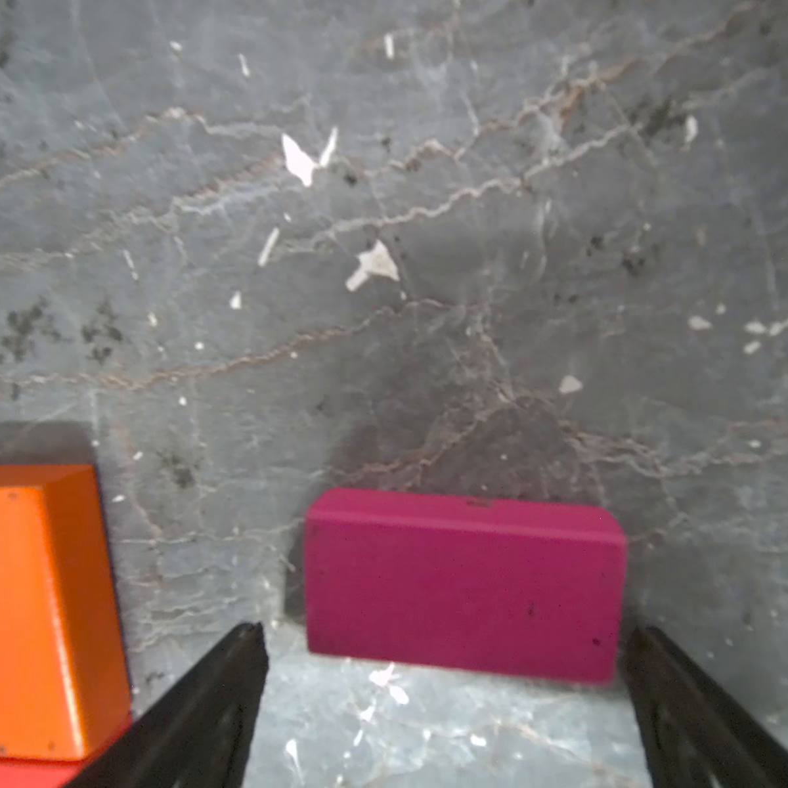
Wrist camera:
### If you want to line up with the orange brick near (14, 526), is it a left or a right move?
left

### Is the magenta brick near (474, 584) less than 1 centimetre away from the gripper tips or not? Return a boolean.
false

